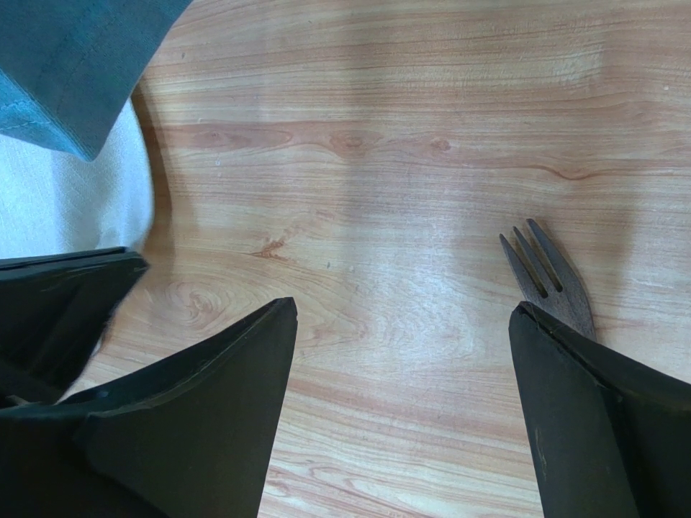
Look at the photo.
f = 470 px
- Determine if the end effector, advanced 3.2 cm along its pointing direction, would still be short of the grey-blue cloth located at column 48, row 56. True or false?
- True
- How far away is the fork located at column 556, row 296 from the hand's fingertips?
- 87 mm in a straight line.
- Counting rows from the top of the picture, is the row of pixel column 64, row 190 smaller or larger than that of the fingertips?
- The row number is smaller for pixel column 64, row 190.
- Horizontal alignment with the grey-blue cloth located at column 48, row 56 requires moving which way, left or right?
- Left for the grey-blue cloth located at column 48, row 56.
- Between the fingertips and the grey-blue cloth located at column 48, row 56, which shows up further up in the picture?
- The grey-blue cloth located at column 48, row 56 is further up in the picture.
